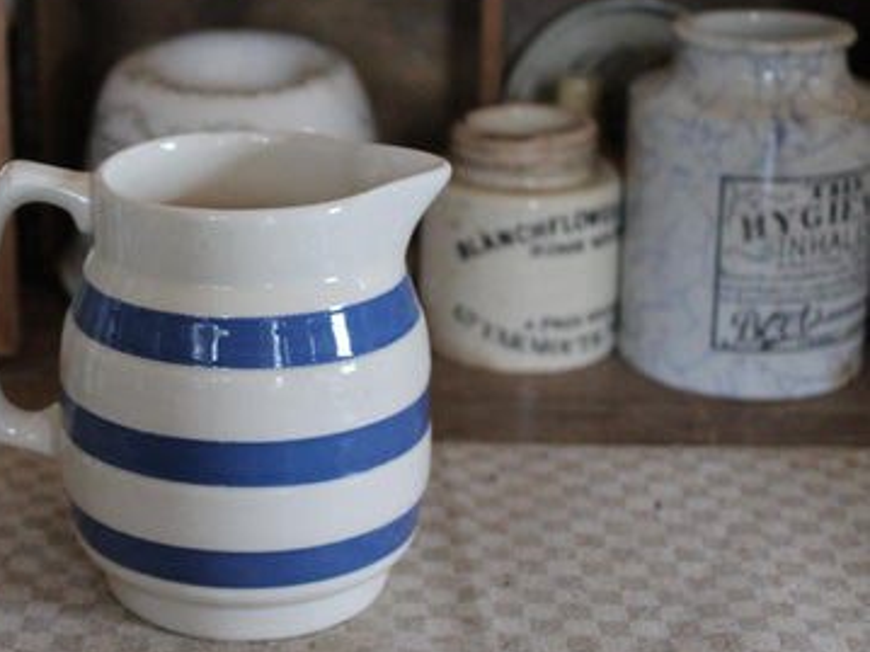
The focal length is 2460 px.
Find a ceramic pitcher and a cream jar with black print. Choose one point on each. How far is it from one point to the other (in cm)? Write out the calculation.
Ceramic pitcher: at (233, 374), depth ≈ 81.4 cm
Cream jar with black print: at (524, 243), depth ≈ 107.5 cm
Gap in the image plane ≈ 13.7 cm
Depth gap = 107.5 − 81.4 = 26.1 cm
Total distance = √(gap in the image plane² + depth gap²) = √(13.7² + 26.1²) = 29.5 cm
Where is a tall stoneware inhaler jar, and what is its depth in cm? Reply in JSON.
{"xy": [747, 209], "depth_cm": 103.6}
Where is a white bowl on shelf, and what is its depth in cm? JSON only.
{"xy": [224, 98], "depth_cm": 109.0}
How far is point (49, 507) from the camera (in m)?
0.95
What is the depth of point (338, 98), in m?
1.12
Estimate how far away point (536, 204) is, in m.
1.07
